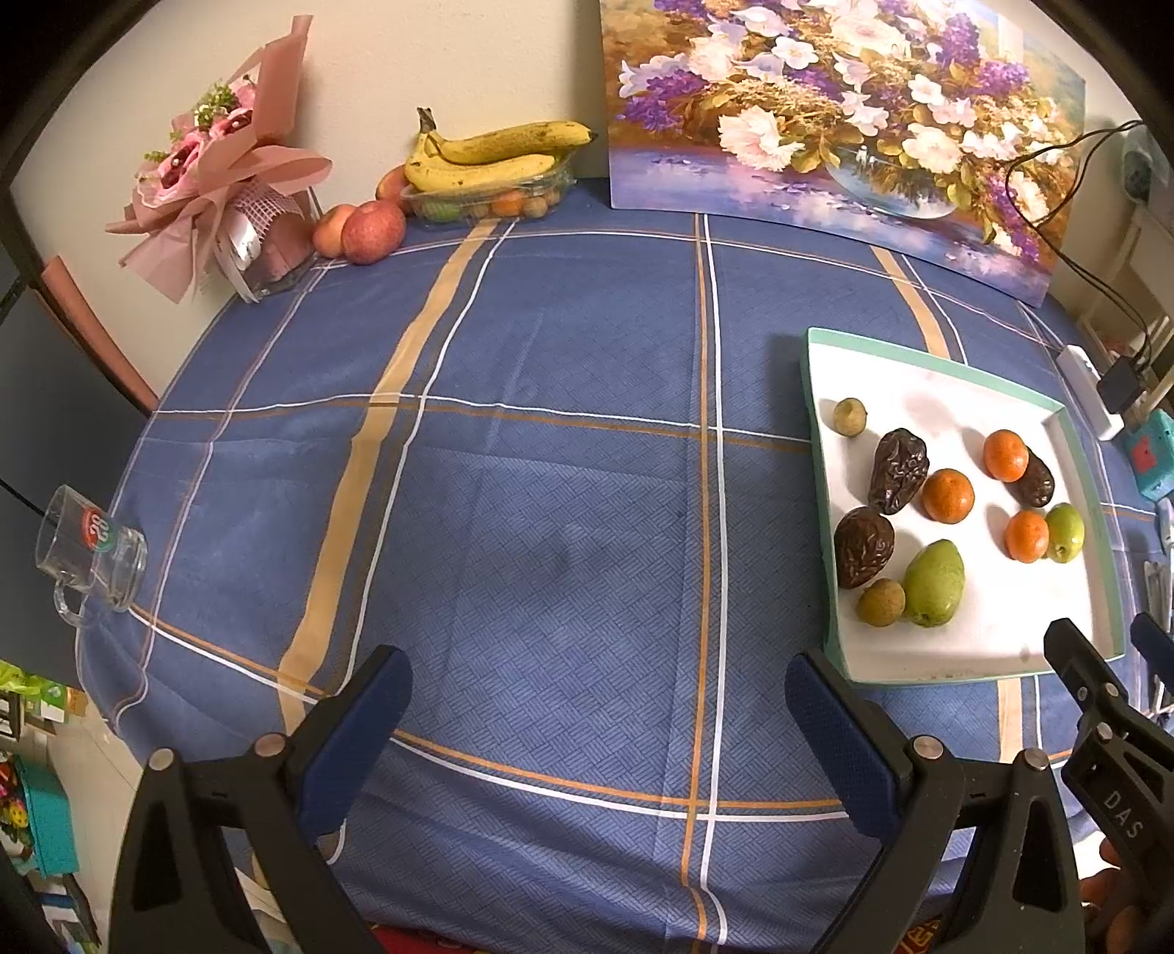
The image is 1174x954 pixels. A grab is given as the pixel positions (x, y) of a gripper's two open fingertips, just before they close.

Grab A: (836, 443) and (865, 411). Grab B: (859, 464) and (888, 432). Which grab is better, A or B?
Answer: A

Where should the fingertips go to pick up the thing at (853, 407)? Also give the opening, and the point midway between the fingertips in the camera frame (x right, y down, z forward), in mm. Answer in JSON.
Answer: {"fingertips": [[822, 420], [869, 423]], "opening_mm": 37, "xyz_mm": [166, -62, 258]}

